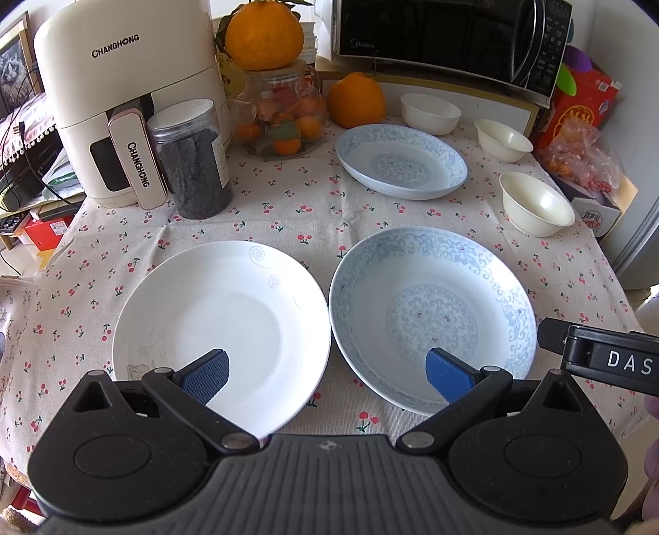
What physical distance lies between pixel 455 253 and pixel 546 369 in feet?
0.470

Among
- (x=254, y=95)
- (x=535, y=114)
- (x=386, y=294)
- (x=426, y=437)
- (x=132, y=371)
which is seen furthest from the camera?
(x=535, y=114)

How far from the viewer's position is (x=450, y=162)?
1.265ft

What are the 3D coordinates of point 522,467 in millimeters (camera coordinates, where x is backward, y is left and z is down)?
(-43, -39, 38)

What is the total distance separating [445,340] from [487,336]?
0.138 feet

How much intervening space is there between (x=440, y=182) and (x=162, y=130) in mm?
334

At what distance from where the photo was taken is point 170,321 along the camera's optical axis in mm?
236

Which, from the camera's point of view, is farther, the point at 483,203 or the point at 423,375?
the point at 483,203

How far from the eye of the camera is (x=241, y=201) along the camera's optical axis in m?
0.338

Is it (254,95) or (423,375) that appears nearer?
(423,375)

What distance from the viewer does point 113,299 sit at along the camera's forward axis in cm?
25.0

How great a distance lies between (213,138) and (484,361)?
0.320 m

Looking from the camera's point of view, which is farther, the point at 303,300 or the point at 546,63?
the point at 546,63

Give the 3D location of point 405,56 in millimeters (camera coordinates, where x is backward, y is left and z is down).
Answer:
(-397, -131, -369)

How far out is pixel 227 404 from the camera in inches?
7.83

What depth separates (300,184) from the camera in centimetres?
35.5

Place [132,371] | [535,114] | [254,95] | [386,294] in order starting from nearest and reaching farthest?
[132,371] → [386,294] → [254,95] → [535,114]

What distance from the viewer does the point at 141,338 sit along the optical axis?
0.706 feet

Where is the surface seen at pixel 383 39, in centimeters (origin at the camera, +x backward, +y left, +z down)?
(-37.4, -9.1, -38.4)

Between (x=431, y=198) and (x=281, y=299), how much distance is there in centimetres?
21.3

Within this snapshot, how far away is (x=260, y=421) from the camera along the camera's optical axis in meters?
0.184

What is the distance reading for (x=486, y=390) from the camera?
7.8 cm

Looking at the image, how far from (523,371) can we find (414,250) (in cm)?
15.0
